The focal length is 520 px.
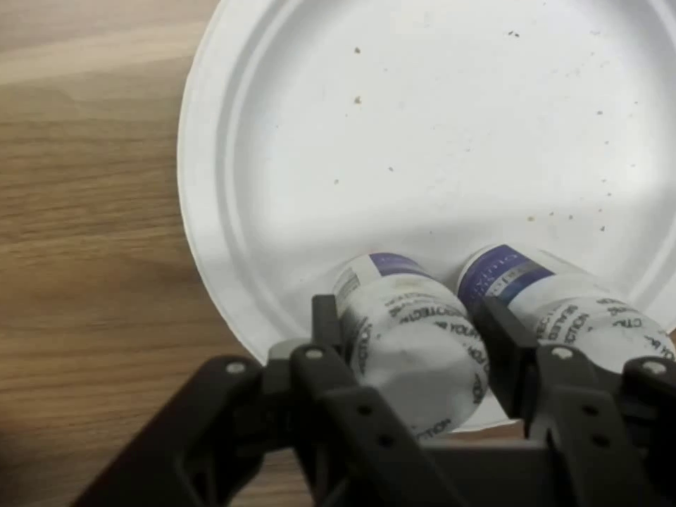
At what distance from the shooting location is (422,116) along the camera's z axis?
0.21 meters

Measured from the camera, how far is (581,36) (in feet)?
0.67

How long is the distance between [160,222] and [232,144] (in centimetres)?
5.0

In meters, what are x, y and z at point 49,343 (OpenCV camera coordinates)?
(-0.132, 0.041, 0.230)

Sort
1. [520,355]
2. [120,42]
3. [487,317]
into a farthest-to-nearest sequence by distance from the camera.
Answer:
[120,42] → [487,317] → [520,355]

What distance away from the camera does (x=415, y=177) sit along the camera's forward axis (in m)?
0.22

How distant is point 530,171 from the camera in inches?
8.61

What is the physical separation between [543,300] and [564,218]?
0.07 m

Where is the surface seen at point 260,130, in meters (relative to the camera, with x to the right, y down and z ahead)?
(-0.031, -0.049, 0.205)

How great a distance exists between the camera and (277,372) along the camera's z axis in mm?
124

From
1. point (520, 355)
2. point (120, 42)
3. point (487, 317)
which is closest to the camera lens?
point (520, 355)

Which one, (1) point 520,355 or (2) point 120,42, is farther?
(2) point 120,42

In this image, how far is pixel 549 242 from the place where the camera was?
22.7cm

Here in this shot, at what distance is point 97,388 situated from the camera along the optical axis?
238 mm

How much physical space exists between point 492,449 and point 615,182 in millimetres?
165

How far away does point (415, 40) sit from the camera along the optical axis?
0.664 feet

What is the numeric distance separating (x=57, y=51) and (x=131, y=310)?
0.11m

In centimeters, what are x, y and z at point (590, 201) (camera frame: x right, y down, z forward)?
(10.6, -2.2, 22.3)

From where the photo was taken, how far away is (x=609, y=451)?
0.09 m

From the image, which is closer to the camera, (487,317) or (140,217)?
(487,317)

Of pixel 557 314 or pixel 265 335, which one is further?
pixel 265 335

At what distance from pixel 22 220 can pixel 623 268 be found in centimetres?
25.7

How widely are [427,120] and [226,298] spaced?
4.30 inches
